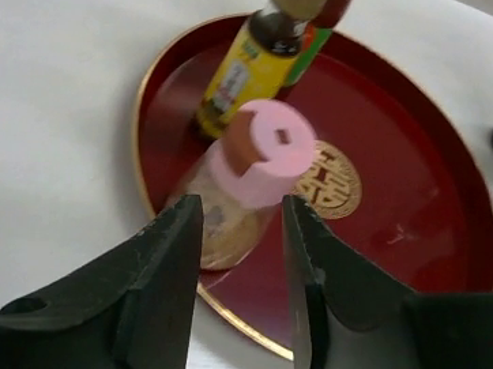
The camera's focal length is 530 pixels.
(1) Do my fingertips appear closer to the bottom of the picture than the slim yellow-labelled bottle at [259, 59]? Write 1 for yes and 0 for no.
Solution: 1
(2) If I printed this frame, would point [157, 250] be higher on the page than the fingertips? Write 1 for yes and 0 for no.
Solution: 0
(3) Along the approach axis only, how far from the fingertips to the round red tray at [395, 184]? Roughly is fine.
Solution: 17 cm
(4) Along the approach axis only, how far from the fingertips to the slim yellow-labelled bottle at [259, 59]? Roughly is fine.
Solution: 16 cm
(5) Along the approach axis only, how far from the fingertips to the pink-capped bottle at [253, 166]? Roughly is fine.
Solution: 7 cm
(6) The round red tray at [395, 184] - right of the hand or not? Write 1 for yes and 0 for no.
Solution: 1
